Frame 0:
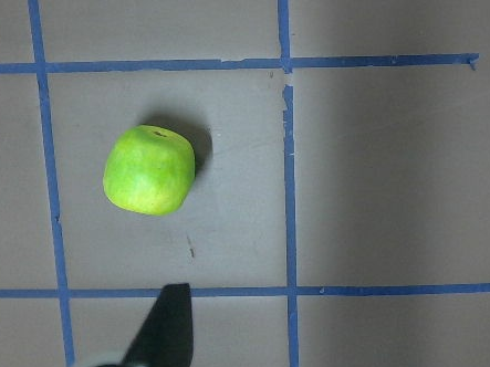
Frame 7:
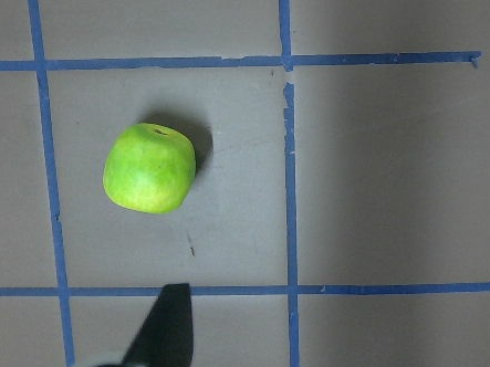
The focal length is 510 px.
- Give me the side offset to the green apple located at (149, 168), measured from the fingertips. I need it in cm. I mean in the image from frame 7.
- left: 14.7cm
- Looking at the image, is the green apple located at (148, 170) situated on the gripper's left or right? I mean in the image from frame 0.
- left
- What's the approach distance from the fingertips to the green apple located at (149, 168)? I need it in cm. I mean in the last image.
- 27.7cm
